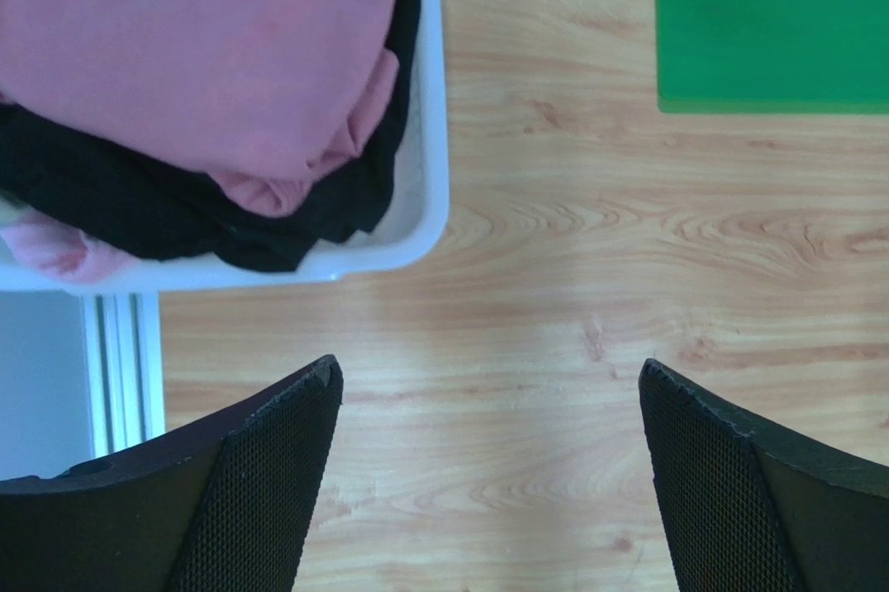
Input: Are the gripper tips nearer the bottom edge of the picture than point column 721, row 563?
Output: no
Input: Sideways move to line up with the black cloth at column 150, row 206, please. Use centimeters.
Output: 17.6 cm left
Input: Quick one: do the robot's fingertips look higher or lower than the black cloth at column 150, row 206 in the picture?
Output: lower
